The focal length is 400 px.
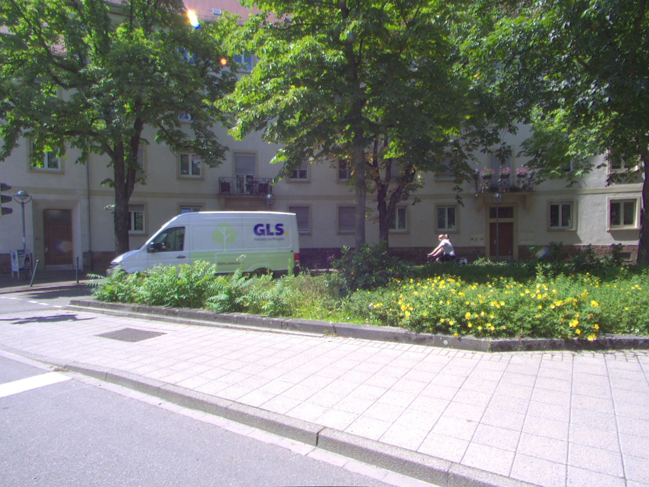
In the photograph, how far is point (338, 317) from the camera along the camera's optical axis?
6460mm

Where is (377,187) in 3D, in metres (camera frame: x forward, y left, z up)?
(20.46, -2.71, 2.76)

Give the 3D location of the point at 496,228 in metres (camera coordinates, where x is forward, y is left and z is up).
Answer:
(23.97, -10.33, 0.84)

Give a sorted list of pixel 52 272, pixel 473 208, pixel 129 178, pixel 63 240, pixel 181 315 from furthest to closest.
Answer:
pixel 473 208
pixel 63 240
pixel 52 272
pixel 129 178
pixel 181 315

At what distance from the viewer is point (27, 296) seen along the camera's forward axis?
41.1 feet

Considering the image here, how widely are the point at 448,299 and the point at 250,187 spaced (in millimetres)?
18508

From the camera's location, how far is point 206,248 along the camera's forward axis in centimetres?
1223

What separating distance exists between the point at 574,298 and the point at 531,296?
1.65 ft

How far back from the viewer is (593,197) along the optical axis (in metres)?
22.4

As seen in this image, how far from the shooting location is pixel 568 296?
208 inches

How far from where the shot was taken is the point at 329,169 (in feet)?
79.4

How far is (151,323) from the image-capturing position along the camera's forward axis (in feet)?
25.6

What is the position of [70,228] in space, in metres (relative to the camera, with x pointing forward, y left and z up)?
(20.82, 13.27, 0.76)

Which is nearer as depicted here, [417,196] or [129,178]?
[129,178]

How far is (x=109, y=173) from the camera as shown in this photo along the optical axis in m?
21.0

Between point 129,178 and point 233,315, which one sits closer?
point 233,315

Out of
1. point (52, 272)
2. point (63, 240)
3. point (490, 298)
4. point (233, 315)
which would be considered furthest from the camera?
point (63, 240)

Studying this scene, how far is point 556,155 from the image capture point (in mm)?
17782

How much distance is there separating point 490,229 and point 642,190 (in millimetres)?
7809

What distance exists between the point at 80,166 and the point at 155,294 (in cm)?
1552

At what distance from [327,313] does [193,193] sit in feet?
58.1

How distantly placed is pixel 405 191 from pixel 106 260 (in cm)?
1580

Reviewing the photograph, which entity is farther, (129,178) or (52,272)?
(52,272)
